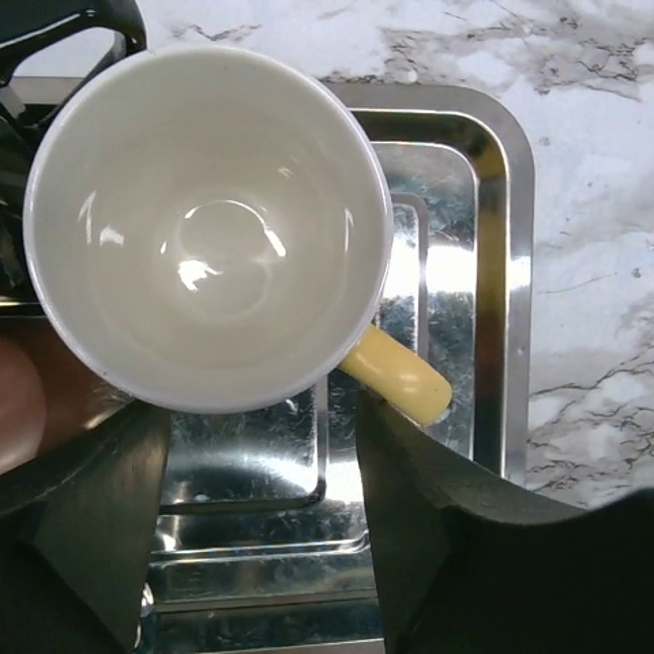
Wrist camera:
If you compare how far the tray located at (262, 566) and the handle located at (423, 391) are from the gripper's fingertips, which one is closer?
the handle

Seen from the camera, does the tray located at (262, 566) have to move closer or farther to get over to the mug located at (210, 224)?
closer

In the image, going from the mug to the tray located at (262, 566), is the direction up or down?
down

